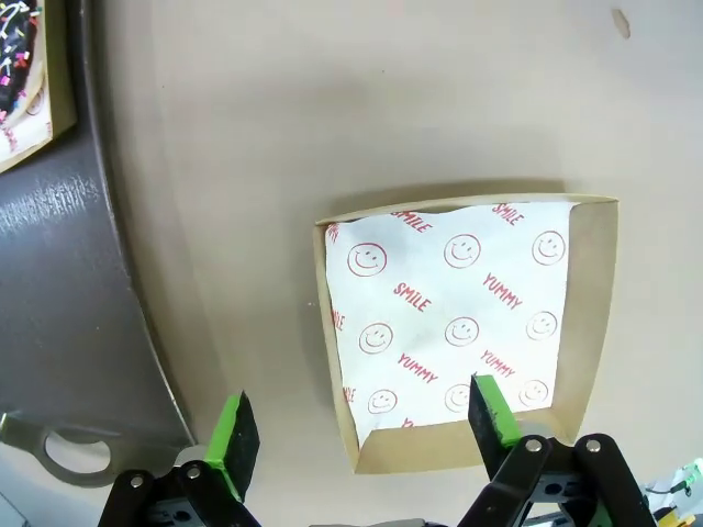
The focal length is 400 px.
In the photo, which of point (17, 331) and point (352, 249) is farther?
point (17, 331)

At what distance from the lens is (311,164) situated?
17.4 centimetres

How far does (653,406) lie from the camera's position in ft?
0.717

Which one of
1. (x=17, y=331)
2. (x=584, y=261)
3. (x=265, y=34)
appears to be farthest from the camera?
(x=17, y=331)

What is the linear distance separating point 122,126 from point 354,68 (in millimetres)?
118

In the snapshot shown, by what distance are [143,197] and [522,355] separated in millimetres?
220

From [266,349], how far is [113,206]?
0.112 metres

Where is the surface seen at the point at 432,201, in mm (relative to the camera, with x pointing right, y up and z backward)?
(35, 29, -165)

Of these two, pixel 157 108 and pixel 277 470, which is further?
pixel 277 470

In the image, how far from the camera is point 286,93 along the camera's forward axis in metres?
0.163

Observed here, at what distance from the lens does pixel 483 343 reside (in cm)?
20.2

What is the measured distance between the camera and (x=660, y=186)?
0.166 meters

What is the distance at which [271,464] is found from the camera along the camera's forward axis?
24.4cm

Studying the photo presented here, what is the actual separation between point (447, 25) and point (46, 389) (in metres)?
0.354

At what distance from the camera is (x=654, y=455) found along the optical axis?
0.239 m

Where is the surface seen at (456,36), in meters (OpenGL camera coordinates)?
(0.046, 0.102, -0.150)

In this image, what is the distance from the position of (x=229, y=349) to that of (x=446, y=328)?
0.118 m

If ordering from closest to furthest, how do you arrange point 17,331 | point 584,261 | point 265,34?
point 265,34
point 584,261
point 17,331

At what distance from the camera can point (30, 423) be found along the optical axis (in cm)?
25.5

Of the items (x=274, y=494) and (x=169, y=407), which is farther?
(x=274, y=494)

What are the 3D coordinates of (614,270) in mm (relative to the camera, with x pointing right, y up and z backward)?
(120, -1, -153)

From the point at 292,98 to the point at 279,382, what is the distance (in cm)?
15.1

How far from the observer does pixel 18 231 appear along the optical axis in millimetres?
187
